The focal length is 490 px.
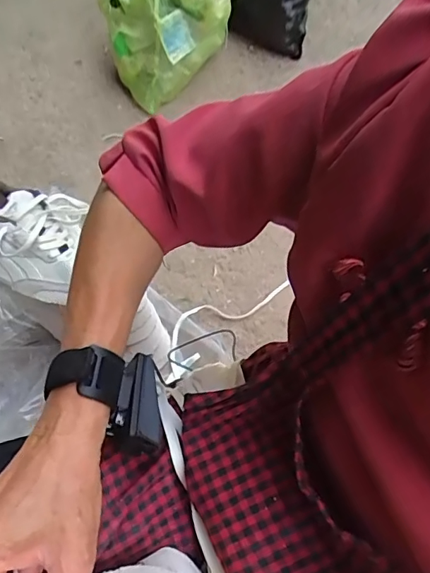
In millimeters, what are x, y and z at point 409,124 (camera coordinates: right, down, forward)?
(88, -73, 239)

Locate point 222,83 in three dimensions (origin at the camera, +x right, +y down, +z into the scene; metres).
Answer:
(0.013, -0.450, 1.147)

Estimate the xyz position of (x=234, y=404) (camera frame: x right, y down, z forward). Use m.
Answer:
(0.013, 0.081, 0.330)

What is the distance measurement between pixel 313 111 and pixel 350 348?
13.0 cm

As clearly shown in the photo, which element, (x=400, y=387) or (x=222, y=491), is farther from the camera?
(x=222, y=491)

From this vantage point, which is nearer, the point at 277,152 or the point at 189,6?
the point at 277,152

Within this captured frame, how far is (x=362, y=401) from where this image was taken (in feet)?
0.833

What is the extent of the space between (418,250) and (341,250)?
44 mm

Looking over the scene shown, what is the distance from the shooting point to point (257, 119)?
1.004ft

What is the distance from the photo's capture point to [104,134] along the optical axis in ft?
3.492

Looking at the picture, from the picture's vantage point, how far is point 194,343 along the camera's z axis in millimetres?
805

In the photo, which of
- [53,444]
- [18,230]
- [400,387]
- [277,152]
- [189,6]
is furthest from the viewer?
[189,6]

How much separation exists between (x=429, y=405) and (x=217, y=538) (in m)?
0.167

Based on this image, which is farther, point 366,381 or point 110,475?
point 110,475

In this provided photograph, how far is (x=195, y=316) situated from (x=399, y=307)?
61.1 cm

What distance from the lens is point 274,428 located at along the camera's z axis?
32.6 centimetres

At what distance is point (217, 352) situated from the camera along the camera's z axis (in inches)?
32.16

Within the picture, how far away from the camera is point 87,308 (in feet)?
1.067

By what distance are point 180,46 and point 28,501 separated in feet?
3.302

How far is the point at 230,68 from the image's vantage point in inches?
44.96

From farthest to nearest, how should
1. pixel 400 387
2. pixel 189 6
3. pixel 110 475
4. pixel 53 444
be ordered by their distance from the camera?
pixel 189 6
pixel 110 475
pixel 53 444
pixel 400 387

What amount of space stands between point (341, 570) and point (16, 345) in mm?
644

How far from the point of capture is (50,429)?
0.922ft
